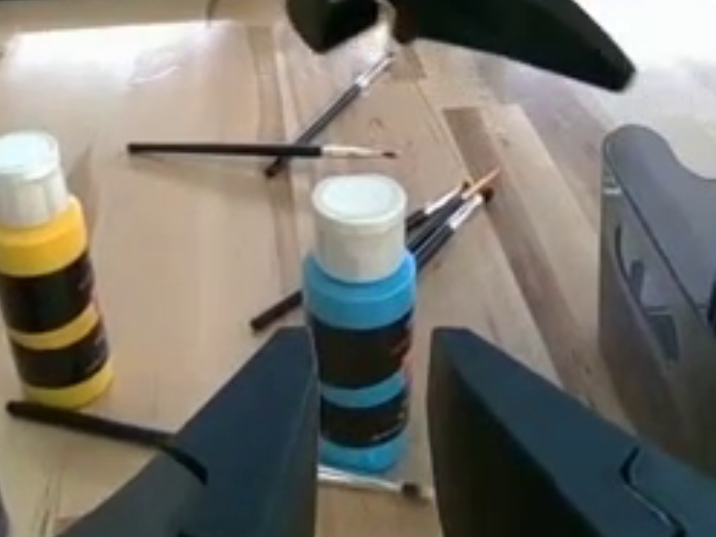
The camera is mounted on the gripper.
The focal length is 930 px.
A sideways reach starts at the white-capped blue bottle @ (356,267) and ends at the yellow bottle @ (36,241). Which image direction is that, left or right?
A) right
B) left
B
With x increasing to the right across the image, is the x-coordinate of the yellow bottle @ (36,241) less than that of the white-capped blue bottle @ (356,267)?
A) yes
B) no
A
